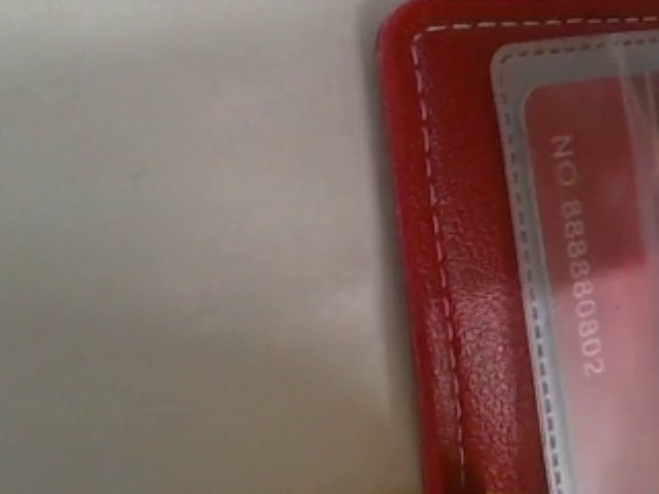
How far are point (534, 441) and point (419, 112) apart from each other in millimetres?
37

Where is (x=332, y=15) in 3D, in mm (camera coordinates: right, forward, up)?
(0, 78, 22)

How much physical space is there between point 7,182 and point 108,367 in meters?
0.02

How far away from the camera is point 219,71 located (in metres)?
0.07

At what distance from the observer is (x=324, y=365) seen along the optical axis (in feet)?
0.26

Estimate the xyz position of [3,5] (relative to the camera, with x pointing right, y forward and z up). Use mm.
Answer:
(-26, 69, 20)

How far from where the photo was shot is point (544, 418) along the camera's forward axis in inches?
3.35

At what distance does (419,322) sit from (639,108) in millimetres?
34

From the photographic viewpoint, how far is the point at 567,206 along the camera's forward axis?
83 millimetres

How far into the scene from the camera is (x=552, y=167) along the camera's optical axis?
0.08 metres

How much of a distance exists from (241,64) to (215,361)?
0.090 ft

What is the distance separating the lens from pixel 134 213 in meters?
0.07

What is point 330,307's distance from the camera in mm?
80

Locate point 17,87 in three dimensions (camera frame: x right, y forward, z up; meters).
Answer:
(-0.025, 0.070, 0.013)

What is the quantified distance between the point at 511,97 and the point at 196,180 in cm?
3.2

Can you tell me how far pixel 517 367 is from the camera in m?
0.08

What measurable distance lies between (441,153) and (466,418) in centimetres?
2.7

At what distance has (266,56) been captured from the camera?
0.08 m
